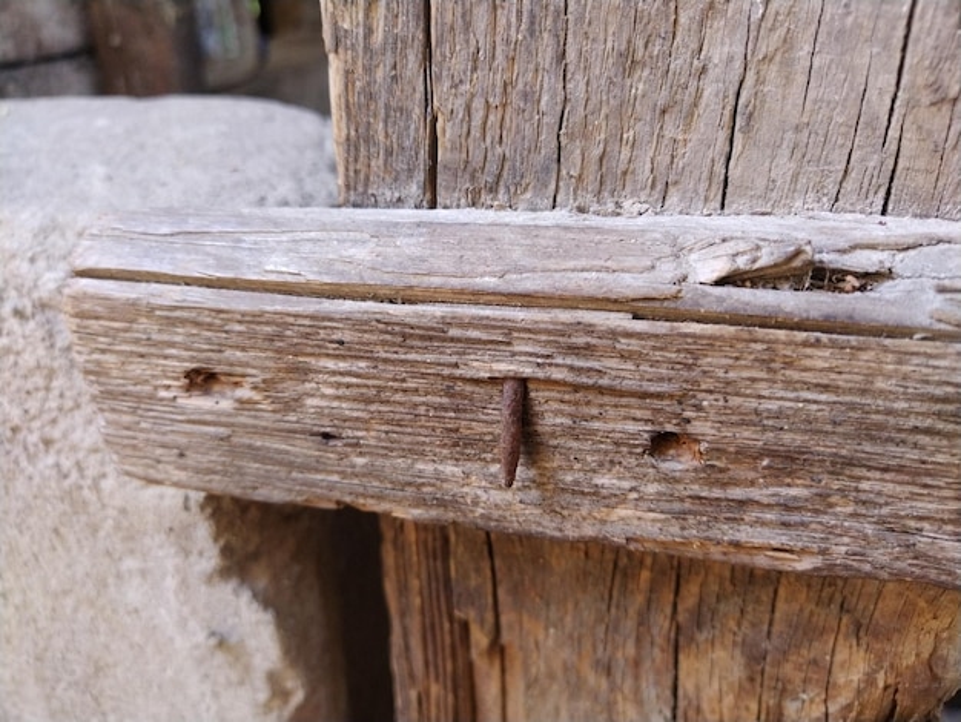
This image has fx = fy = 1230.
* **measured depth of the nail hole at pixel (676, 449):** 361 millimeters
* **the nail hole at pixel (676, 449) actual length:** 16 millimeters
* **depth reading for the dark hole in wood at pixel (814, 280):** 340 millimeters
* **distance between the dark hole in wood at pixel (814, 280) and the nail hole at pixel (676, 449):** 63 millimeters
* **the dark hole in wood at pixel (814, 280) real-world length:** 48 millimeters
